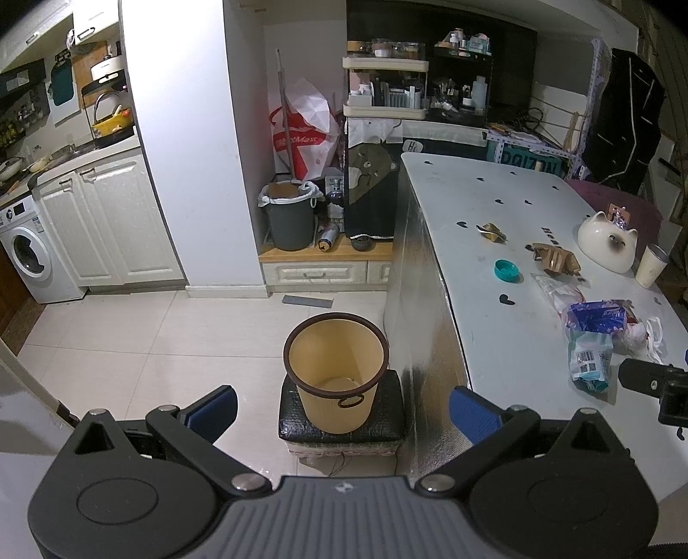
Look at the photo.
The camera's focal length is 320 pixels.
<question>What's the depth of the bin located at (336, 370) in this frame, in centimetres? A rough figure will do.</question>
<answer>96</answer>
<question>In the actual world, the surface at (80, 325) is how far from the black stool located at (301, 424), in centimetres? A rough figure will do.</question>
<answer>162</answer>
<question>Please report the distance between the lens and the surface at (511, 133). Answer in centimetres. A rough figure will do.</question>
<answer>110</answer>
